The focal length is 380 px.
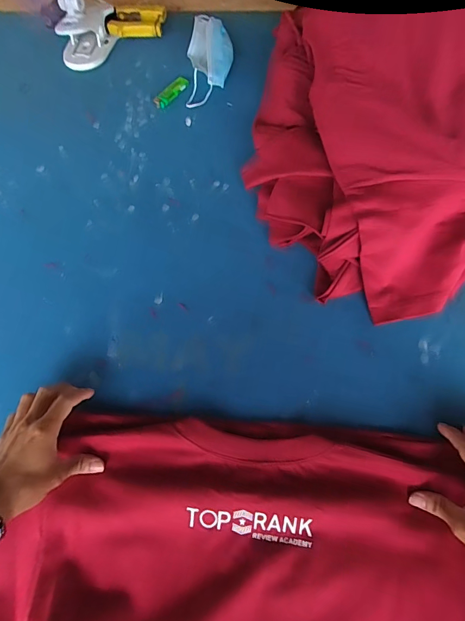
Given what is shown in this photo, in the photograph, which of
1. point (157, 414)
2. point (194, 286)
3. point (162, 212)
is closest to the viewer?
point (157, 414)

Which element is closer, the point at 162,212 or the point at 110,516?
the point at 110,516

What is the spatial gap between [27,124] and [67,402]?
0.534m

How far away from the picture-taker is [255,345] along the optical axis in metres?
0.483

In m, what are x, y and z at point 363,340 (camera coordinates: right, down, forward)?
(0.168, 0.039, 0.481)

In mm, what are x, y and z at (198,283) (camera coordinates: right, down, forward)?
(-48, -38, 528)

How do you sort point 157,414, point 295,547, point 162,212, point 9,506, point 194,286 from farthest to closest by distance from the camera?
point 162,212 → point 194,286 → point 157,414 → point 295,547 → point 9,506

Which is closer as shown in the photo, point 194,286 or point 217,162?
point 194,286

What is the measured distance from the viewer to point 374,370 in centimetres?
46.8

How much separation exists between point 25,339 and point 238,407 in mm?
301

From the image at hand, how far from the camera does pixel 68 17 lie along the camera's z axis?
672mm

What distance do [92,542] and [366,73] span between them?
705mm

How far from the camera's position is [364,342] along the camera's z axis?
481mm

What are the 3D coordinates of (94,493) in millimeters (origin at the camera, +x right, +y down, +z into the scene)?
(-153, 203, 418)

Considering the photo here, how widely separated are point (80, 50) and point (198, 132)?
0.314m

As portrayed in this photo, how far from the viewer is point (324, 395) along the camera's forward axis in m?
0.458

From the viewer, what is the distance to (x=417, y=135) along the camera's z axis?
1.658 ft

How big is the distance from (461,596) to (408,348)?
256 mm

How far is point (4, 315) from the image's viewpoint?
523 mm

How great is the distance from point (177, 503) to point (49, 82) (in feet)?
2.531

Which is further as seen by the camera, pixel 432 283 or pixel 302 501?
pixel 432 283

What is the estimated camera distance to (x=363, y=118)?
20.16 inches

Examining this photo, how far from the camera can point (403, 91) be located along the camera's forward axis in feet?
1.816
